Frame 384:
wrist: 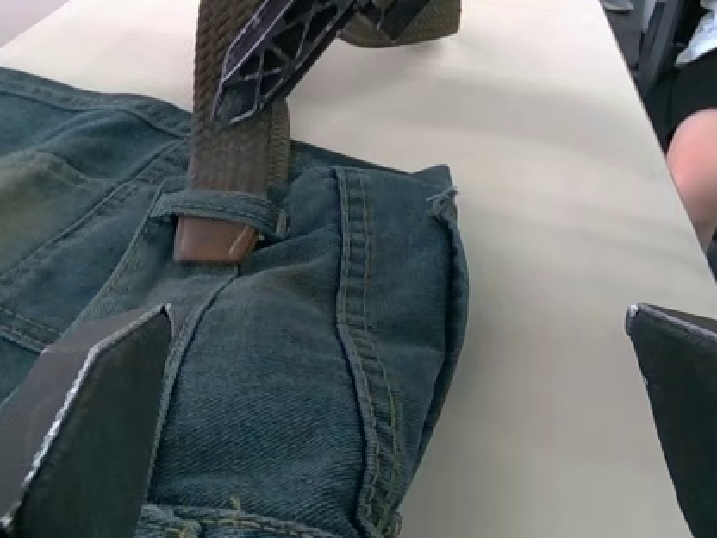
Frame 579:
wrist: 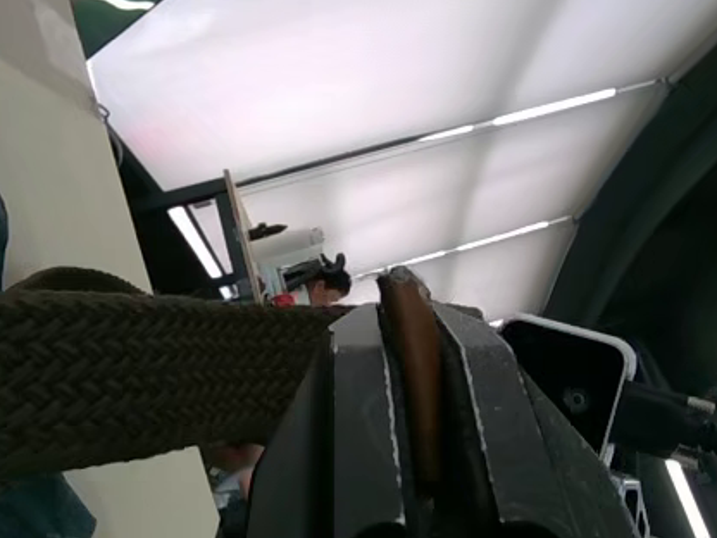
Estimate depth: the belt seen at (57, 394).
106 millimetres
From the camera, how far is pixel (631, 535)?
62 millimetres
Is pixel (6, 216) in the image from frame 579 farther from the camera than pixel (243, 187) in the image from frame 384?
yes
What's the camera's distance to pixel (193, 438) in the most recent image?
125 millimetres
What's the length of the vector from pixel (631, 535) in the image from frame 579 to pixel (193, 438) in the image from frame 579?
84 millimetres
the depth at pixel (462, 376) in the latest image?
75 millimetres
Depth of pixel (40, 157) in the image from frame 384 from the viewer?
287 millimetres
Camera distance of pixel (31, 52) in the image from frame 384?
395 millimetres
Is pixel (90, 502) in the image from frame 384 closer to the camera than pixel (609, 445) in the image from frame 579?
yes
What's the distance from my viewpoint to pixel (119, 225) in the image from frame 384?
263 millimetres
